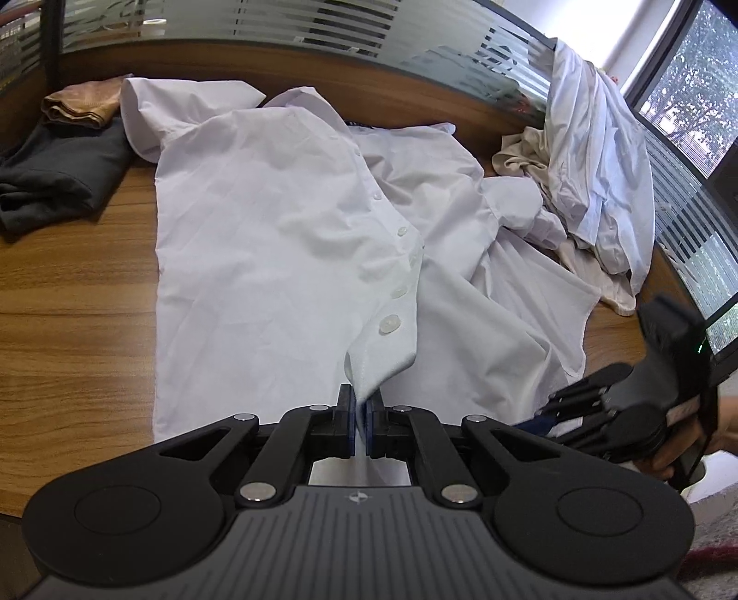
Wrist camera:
In camera coordinates, the wooden table seen at (69, 300) has a depth of 24.1 cm.
From where the picture was taken, point (85, 327) is about 23.6 cm away.
Between the white button-up shirt seen at (276, 240) and point (636, 322), the greater distance from the camera belongs to point (636, 322).
